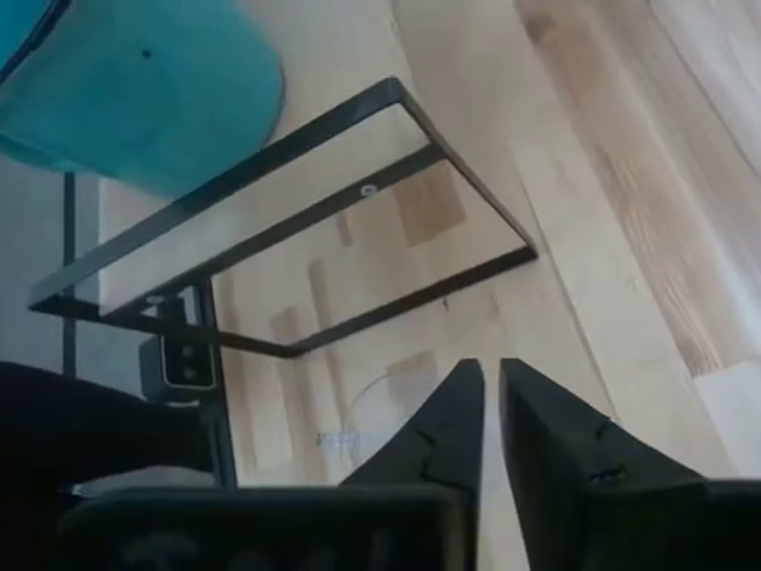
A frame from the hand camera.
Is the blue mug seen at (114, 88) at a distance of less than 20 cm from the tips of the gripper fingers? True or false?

true

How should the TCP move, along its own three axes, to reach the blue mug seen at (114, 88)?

left: 12.7 cm, then up: 5.9 cm, then forward: 10.0 cm

